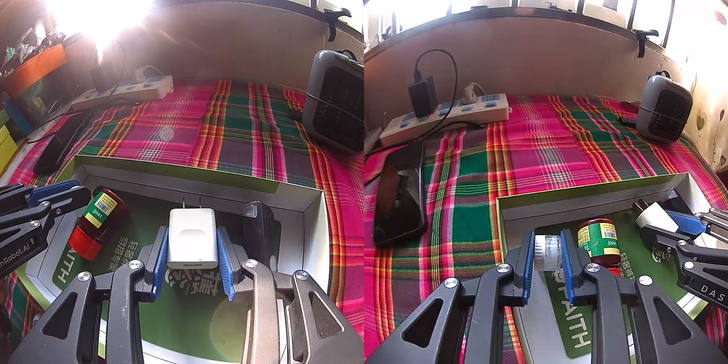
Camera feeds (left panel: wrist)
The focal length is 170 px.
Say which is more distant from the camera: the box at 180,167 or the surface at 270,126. My answer is the surface at 270,126.
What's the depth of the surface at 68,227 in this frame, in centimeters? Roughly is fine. That's 15 cm.
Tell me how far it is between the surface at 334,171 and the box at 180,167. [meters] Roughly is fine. Estimated: 0.18 m.
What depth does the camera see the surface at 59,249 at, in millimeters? It's 132 mm away.
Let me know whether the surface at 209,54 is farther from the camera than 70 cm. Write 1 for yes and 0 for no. 0
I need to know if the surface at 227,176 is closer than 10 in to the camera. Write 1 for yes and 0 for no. 1
